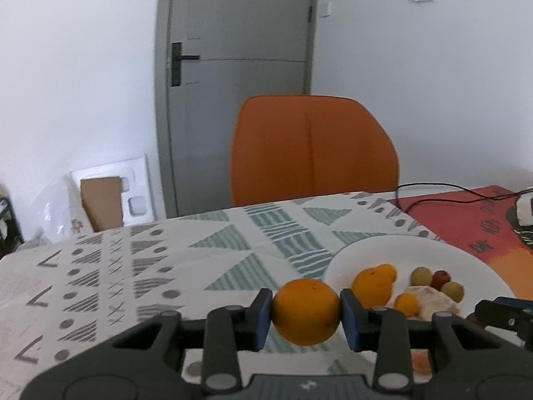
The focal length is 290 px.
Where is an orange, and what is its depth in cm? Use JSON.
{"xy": [305, 308], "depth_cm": 13.0}
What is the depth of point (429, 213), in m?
0.51
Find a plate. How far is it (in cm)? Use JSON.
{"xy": [406, 251], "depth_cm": 33.1}
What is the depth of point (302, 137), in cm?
73.8
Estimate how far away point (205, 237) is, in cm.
37.3
